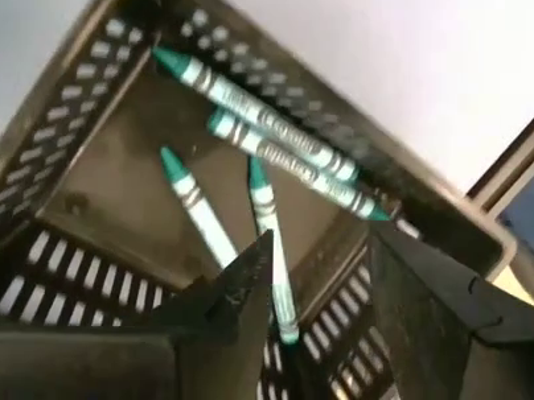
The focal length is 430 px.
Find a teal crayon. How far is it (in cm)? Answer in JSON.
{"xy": [192, 71], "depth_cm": 14.8}
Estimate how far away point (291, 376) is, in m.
0.19
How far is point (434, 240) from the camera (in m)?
0.17
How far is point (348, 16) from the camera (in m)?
0.17
